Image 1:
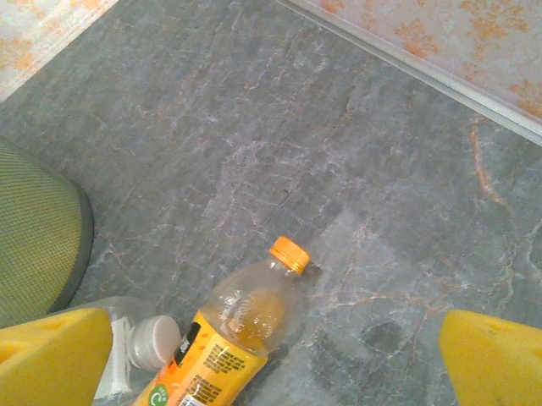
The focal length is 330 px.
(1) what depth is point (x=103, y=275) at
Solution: The camera is 13.5 in from point (x=103, y=275).
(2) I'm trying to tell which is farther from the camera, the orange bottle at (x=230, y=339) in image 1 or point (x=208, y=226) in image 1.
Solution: Looks like point (x=208, y=226) in image 1.
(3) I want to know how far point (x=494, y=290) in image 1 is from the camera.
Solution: 9.4 in or so.
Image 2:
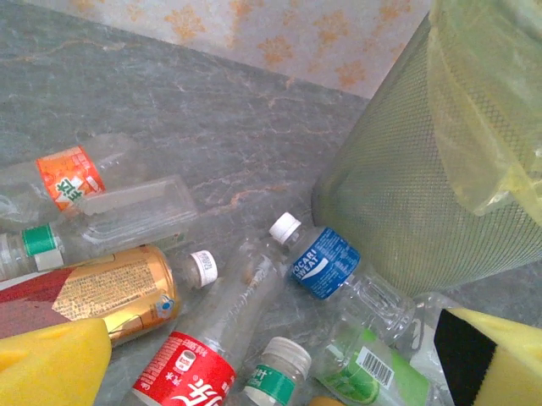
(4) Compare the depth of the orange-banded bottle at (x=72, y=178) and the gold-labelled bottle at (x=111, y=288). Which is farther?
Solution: The orange-banded bottle sits farther back.
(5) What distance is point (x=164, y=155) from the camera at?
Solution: Approximately 15.5 in.
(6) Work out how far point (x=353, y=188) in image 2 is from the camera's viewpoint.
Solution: Around 13.4 in.
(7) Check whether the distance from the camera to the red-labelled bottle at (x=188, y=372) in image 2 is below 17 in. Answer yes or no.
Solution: yes
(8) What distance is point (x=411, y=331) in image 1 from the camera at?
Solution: Estimated at 9.6 in.
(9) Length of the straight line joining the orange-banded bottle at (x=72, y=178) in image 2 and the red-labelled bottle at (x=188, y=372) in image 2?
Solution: The distance is about 7.3 in.
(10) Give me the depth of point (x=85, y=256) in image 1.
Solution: 13.8 in or so.
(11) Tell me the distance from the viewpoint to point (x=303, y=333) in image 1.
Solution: 10.4 in from the camera.
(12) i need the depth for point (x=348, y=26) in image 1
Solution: Maybe 15.9 in.
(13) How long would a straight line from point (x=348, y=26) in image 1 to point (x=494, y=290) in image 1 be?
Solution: Approximately 13.1 in.
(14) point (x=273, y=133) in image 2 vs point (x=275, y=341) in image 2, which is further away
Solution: Point (x=273, y=133) in image 2 is further.
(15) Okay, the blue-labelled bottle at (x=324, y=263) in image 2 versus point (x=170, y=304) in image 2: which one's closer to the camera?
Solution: Point (x=170, y=304) in image 2 is in front.
